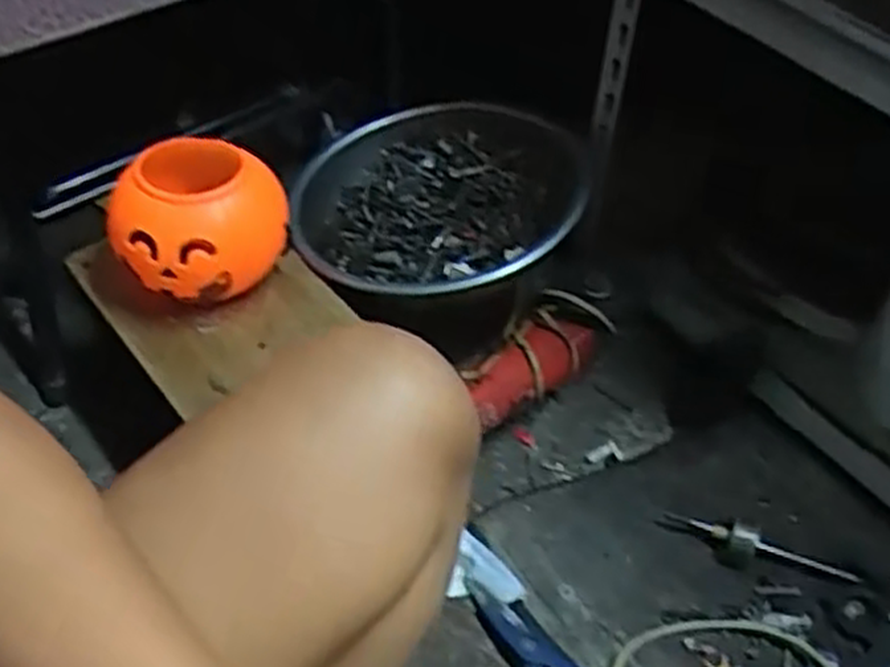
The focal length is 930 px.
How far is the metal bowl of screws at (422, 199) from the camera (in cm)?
94.9
